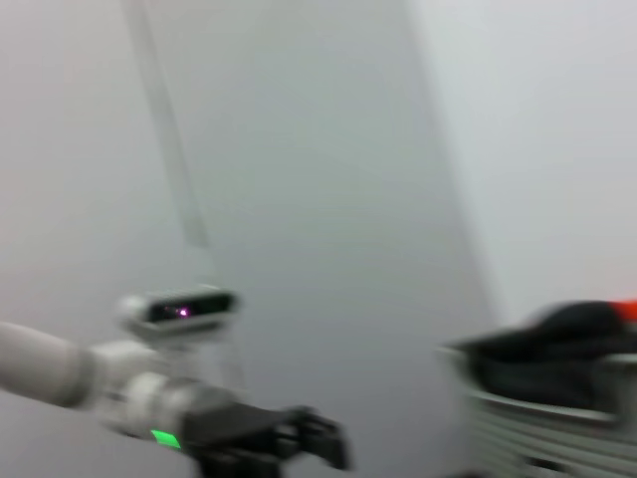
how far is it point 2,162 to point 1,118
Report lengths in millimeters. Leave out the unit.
57
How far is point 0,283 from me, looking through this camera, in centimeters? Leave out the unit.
73.1
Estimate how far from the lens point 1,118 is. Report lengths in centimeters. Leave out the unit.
75.6
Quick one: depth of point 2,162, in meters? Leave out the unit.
0.750
